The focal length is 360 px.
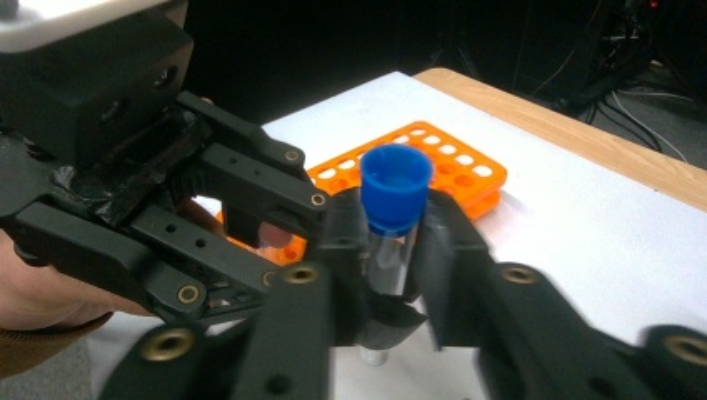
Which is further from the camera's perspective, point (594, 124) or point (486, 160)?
point (594, 124)

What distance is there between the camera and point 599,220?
1.089ft

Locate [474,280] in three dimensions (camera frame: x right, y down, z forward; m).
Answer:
(0.024, 0.016, 0.071)

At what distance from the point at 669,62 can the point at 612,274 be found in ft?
6.014

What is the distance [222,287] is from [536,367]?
0.308ft

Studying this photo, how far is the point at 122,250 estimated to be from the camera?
0.105 m

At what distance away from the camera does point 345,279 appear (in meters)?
0.073

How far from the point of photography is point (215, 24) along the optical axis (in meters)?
0.971

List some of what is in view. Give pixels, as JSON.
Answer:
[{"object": "cap", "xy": [396, 187]}]

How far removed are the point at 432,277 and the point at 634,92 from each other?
2.118 m

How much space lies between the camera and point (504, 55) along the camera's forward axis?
149.1 centimetres

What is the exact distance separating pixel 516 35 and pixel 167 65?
1.592m

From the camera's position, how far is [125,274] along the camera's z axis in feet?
0.343

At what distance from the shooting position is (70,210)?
111 mm

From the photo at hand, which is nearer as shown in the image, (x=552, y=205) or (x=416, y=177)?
(x=416, y=177)

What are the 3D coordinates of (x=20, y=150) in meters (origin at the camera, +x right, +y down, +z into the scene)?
(-0.105, -0.015, 0.114)

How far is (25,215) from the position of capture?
0.102 m

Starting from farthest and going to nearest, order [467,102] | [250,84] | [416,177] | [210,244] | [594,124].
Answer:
[594,124]
[250,84]
[467,102]
[210,244]
[416,177]
